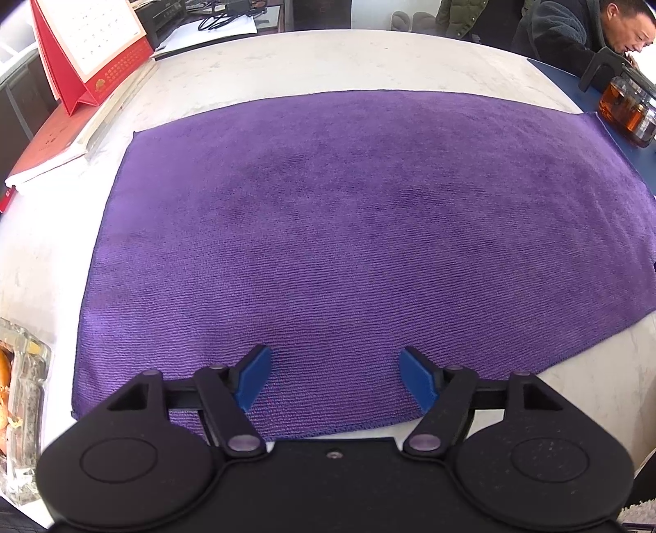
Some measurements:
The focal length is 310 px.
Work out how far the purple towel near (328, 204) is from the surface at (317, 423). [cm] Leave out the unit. 14.4
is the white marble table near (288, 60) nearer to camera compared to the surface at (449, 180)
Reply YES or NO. NO
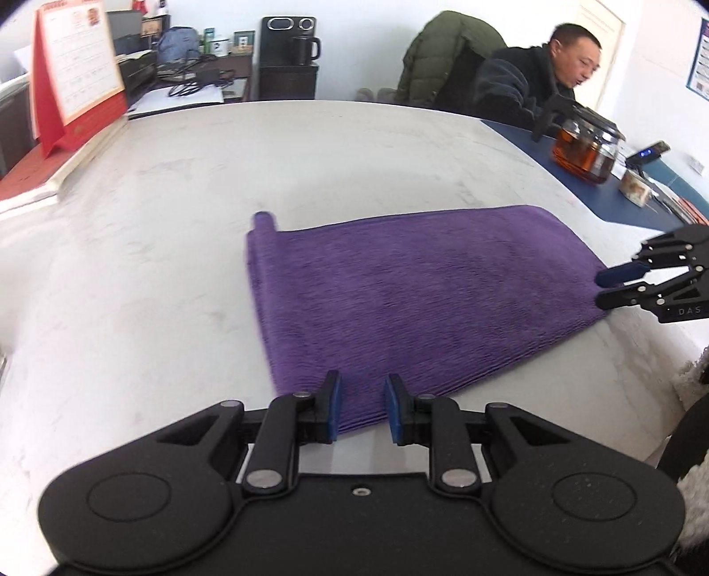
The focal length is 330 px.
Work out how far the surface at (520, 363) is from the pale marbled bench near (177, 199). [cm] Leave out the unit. 32.3
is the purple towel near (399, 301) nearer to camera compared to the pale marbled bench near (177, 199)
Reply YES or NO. YES
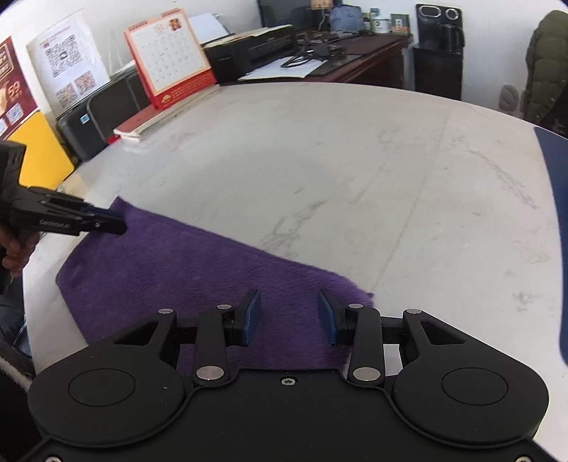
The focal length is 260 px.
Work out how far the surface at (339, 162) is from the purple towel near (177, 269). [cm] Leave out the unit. 20.0
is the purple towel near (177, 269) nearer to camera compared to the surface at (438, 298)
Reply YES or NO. NO
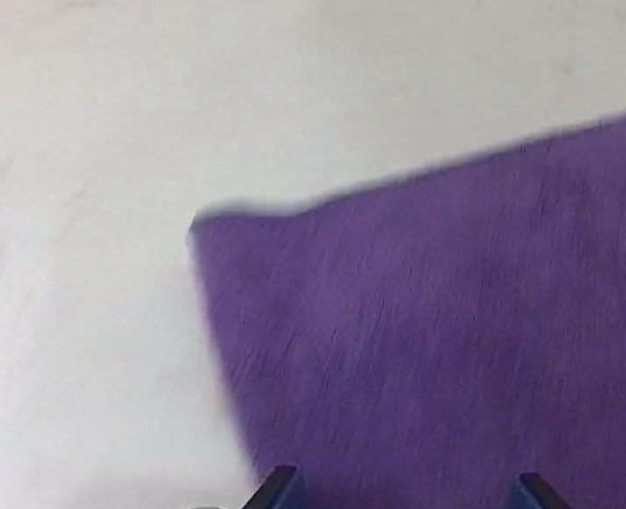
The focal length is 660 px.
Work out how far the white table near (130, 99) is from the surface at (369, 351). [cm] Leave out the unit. 16.6
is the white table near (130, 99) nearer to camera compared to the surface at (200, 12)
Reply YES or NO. YES
